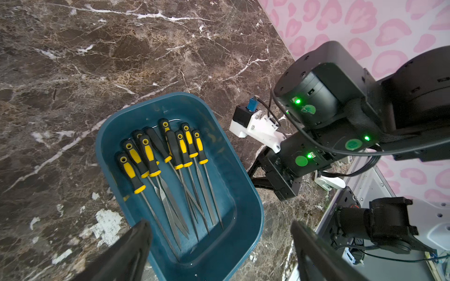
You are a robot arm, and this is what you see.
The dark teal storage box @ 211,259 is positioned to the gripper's left.
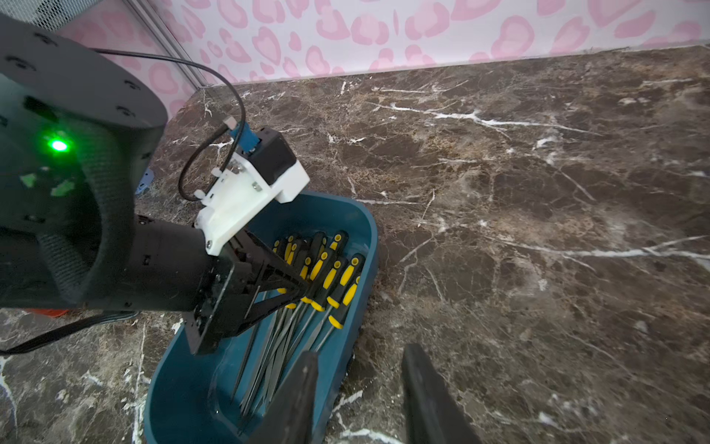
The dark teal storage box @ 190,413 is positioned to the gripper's left.
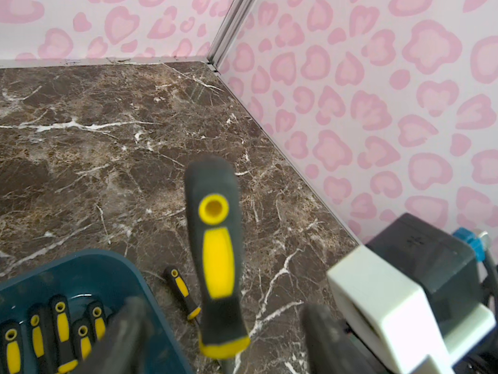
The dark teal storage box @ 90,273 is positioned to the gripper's left.
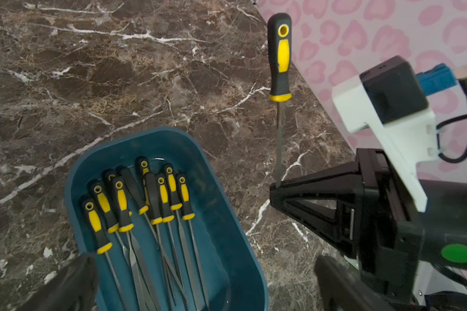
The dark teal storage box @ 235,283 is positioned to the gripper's right.
